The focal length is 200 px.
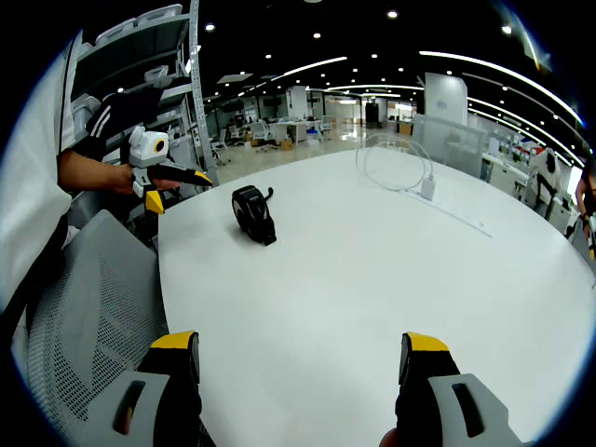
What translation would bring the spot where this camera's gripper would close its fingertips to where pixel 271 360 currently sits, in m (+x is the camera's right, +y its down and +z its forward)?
(-0.034, 0.064, 0.045)

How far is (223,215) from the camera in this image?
42.6 cm

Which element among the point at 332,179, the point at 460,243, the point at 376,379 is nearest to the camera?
the point at 376,379

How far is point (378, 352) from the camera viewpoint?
6.58 inches

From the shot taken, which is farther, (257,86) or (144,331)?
(257,86)

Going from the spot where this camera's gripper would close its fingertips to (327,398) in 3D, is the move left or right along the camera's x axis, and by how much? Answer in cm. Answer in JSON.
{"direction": "right", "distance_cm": 2.0}

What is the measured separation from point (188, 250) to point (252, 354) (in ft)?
0.814

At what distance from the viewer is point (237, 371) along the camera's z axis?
0.160 metres

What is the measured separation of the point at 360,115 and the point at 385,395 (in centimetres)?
619.6

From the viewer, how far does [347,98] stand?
469.2 cm

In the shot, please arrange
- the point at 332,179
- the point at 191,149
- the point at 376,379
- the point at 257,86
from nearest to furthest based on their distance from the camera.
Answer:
the point at 376,379, the point at 332,179, the point at 191,149, the point at 257,86

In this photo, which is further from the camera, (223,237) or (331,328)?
(223,237)

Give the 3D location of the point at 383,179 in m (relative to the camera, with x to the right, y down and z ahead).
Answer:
(0.247, -0.173, 0.540)

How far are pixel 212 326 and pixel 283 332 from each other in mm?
88

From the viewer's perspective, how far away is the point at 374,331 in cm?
18.9

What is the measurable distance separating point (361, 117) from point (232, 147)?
377.3cm

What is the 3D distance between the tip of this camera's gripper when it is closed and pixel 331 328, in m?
0.087

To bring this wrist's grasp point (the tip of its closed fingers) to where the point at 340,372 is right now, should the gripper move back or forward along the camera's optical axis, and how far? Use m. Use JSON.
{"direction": "forward", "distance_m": 0.031}

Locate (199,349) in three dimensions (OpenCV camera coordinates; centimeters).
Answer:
(-11.5, 12.9, 17.7)

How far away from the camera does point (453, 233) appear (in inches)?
12.22

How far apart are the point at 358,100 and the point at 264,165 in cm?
387.9

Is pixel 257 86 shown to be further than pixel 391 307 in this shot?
Yes

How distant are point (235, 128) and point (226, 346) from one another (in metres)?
5.659

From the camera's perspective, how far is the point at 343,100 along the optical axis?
15.516ft

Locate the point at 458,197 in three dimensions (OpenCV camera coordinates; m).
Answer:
(0.460, -0.114, 0.433)

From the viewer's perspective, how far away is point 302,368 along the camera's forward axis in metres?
0.163

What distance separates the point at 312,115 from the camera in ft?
16.098
